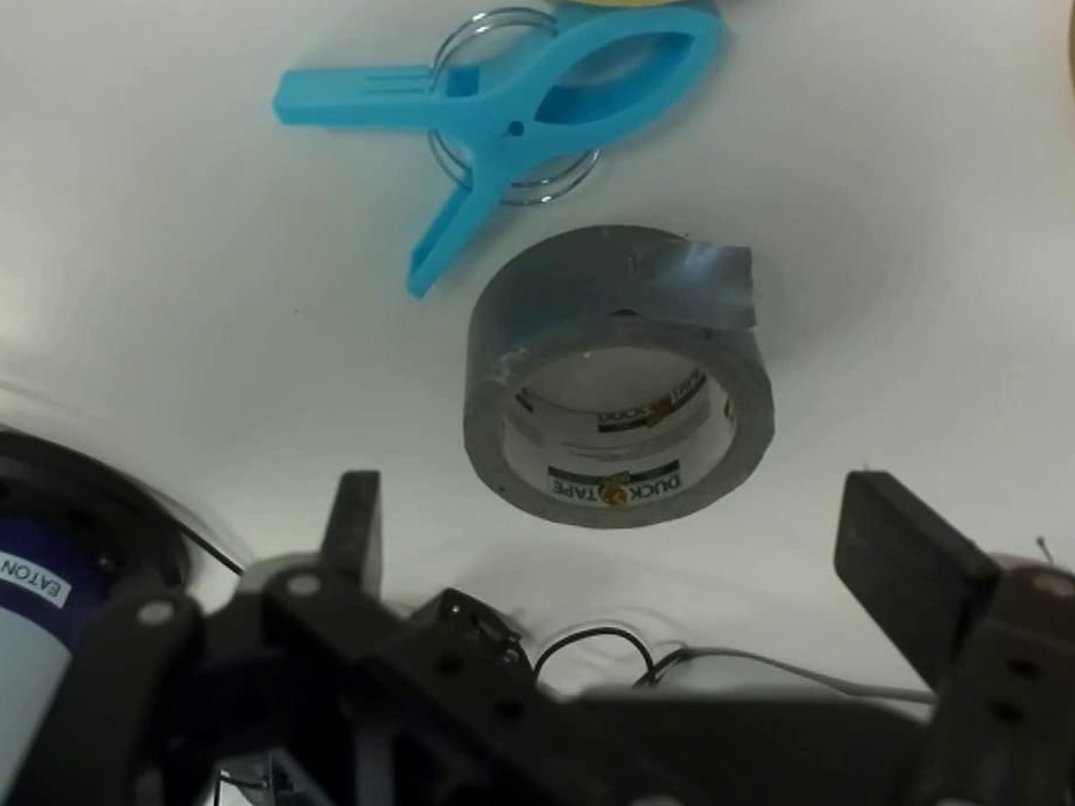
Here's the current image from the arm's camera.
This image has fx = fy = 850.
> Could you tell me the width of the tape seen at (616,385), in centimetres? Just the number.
9.7
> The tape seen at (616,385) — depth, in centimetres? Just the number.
33.7
